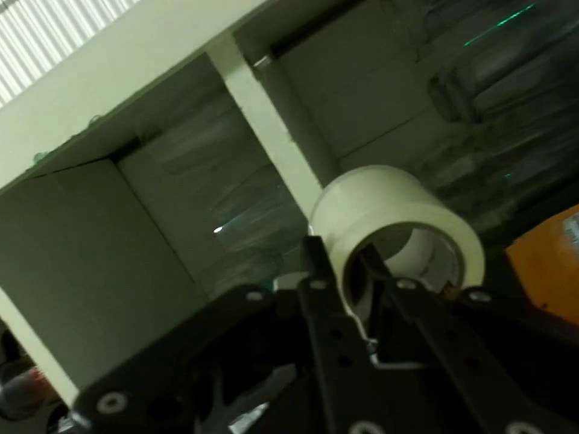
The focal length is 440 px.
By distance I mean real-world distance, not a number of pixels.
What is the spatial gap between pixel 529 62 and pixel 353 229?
16.26 inches

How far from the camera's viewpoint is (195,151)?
1.993ft

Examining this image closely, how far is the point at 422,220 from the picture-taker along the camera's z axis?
0.16 meters

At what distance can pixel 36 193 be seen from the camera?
45.7cm

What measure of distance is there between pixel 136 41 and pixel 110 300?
305 millimetres

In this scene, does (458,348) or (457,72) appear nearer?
(458,348)

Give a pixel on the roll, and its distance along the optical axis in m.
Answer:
(377, 192), 0.171 m

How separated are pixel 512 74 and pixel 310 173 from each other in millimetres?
288

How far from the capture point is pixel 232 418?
11.1cm

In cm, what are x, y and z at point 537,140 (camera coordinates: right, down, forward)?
(26.7, -8.3, 50.5)

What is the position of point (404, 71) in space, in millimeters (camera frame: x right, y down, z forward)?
(139, -177, 551)

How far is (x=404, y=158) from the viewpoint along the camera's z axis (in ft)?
1.90

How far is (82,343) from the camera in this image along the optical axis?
41.1 cm

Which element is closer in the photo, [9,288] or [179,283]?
[9,288]

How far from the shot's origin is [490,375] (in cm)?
8.7

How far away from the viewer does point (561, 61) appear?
1.513ft

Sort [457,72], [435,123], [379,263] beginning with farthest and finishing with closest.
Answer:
[435,123], [457,72], [379,263]

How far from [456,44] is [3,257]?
1.664 ft
